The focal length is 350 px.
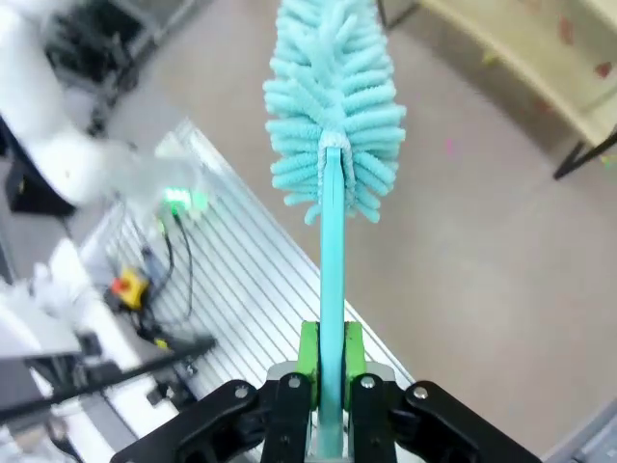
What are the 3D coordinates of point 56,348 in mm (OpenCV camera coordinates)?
(-566, 246, 618)

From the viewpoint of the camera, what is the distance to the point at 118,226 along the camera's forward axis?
2.968 ft

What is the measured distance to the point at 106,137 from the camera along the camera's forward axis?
1943mm

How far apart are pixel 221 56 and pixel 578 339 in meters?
0.871

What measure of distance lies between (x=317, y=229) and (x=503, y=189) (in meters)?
0.314

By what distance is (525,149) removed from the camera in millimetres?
474

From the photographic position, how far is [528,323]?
0.468 meters

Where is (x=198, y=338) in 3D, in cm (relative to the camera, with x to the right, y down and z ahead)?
(-26.6, 24.0, 80.3)

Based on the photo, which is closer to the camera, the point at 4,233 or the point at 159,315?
the point at 159,315

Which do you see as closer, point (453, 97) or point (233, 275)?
point (453, 97)

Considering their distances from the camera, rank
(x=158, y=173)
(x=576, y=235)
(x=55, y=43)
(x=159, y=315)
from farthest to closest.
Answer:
1. (x=55, y=43)
2. (x=159, y=315)
3. (x=158, y=173)
4. (x=576, y=235)

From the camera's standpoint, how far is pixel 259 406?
10.1cm

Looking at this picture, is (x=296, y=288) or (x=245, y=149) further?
(x=296, y=288)

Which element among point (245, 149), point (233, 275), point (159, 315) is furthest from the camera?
point (159, 315)

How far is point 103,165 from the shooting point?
52.4cm

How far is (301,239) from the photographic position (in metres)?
0.587

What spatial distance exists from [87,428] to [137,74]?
2.022 meters

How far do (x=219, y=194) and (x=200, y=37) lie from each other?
379 mm

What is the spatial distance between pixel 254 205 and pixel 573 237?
640 millimetres

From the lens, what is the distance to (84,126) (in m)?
1.918

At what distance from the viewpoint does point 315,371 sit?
0.116m

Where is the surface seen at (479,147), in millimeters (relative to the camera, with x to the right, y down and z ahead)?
(279, -149, 500)

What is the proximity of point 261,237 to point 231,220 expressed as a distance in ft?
0.284
